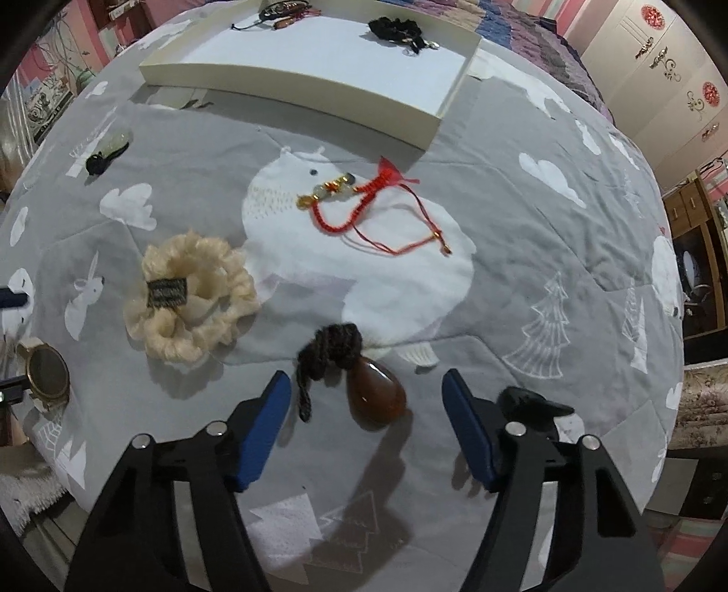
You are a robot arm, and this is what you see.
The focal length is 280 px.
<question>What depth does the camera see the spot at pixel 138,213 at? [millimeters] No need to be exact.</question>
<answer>approx. 146 millimetres</answer>
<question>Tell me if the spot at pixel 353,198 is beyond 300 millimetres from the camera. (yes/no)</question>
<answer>no</answer>
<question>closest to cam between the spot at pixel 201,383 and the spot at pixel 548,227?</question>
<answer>the spot at pixel 201,383</answer>
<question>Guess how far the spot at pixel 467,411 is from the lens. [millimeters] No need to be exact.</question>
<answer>approx. 85 millimetres</answer>
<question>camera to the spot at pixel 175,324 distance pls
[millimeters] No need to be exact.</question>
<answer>approx. 125 millimetres</answer>
